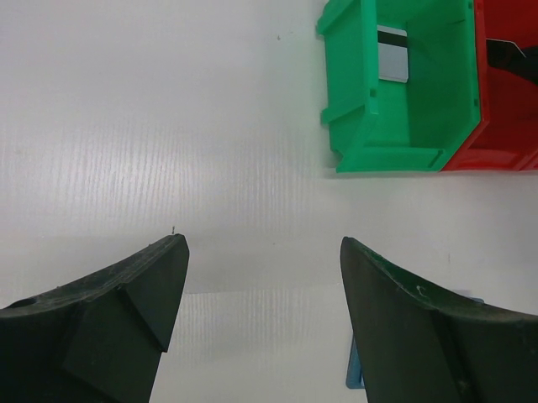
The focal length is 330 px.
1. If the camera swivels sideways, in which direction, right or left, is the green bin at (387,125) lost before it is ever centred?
left
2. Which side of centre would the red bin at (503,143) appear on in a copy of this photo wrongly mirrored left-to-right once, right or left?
left
